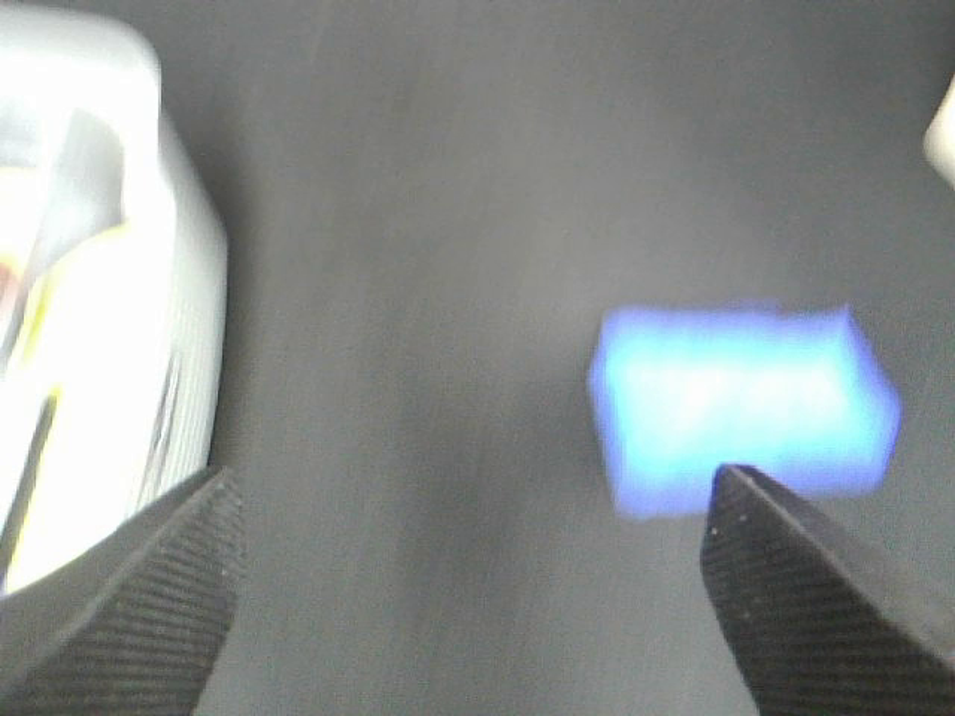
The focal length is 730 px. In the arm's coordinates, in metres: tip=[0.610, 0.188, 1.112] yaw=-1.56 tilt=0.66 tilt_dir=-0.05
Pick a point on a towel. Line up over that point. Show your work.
Towel: at (745, 407)
Spot straight below the gripper: (430, 540)
Error right in the picture ≈ 0.215 m
Error up in the picture ≈ 0.091 m
Picture right, in the arm's axes = (cos(yaw), sin(yaw)) = (cos(-1.56), sin(-1.56)) = (0.011, -1.000)
Picture up, in the arm's axes = (-sin(yaw), cos(yaw)) = (1.000, 0.011)
Move = error right × picture right + error up × picture up = 0.215 × (0.011, -1.000) + 0.091 × (1.000, 0.011) = (0.093, -0.214) m
New position = tip + move = (0.610, 0.188) + (0.093, -0.214) = (0.703, -0.026) m
Distance to move = √(0.093² + (-0.214)²) = 0.233 m
Lined up already (within 0.02 m)? 0.233 ≥ 0.02, so no
